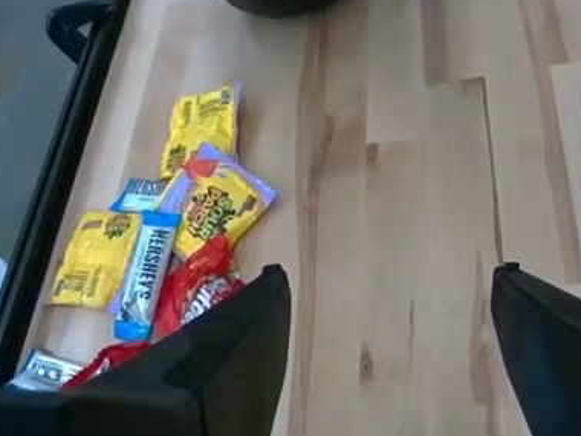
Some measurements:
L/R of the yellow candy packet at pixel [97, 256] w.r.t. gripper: left
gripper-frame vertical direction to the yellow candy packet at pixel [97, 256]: down
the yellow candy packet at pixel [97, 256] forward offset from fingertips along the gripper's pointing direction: 9.7 in
